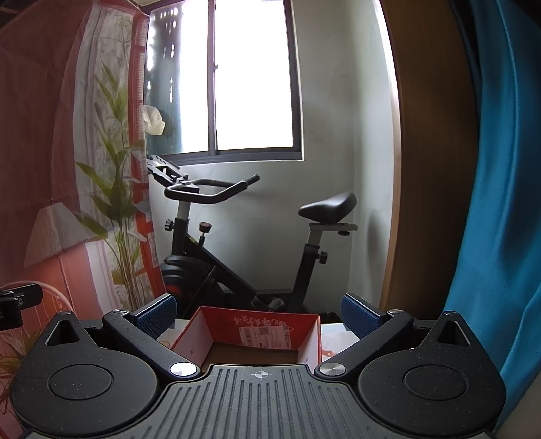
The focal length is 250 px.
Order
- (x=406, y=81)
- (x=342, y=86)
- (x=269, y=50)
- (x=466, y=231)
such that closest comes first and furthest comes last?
1. (x=466, y=231)
2. (x=406, y=81)
3. (x=342, y=86)
4. (x=269, y=50)

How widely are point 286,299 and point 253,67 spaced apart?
1317mm

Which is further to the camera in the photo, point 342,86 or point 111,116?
point 342,86

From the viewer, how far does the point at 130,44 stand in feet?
2.25

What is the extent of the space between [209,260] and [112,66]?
2.979ft

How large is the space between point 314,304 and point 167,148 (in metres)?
1.33

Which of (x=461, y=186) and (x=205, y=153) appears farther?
(x=205, y=153)

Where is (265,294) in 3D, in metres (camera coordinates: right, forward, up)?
(-0.022, 1.133, -0.345)

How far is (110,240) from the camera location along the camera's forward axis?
2.270 feet

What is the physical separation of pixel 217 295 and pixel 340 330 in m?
0.63

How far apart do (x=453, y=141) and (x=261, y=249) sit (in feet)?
3.52

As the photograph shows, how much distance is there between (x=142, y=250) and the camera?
0.87m

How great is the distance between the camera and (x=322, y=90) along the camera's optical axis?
118.8cm

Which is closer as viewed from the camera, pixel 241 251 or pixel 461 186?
pixel 461 186

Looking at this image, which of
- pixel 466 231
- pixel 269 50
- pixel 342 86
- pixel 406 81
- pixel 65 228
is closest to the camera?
pixel 466 231

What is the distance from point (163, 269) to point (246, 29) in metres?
1.51

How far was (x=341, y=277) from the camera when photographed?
1.39 metres

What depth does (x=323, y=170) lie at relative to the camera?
50.16 inches

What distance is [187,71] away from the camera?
1.38 metres

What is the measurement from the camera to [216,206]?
1355mm

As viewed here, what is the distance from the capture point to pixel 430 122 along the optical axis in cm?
60.7

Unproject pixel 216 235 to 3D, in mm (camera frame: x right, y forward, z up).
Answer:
(-297, 1389, -88)

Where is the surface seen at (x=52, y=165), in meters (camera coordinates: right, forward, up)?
(-0.525, 0.437, 0.145)
